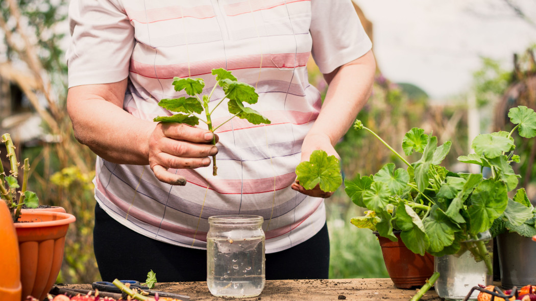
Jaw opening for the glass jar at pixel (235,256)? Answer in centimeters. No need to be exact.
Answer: About 9 cm
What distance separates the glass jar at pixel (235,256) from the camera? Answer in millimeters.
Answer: About 1125 mm
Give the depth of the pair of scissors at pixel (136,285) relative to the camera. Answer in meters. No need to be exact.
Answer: About 1.11 m
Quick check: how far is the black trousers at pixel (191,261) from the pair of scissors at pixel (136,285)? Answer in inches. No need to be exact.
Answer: About 9 in
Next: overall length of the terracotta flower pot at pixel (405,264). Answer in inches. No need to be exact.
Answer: About 5 in
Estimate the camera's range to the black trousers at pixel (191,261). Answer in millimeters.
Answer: About 1328 mm
